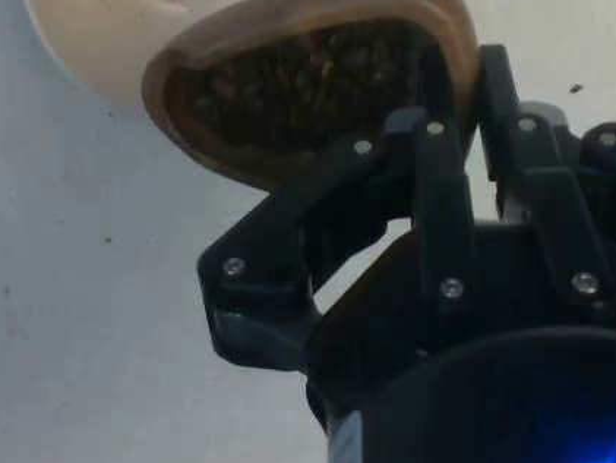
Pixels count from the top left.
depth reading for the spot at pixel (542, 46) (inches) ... 15.9
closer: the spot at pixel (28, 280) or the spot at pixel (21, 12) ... spot at pixel (21, 12)
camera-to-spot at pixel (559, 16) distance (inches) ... 15.6
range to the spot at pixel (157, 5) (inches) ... 14.4
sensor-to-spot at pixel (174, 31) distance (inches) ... 14.6
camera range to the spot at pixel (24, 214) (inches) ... 16.8
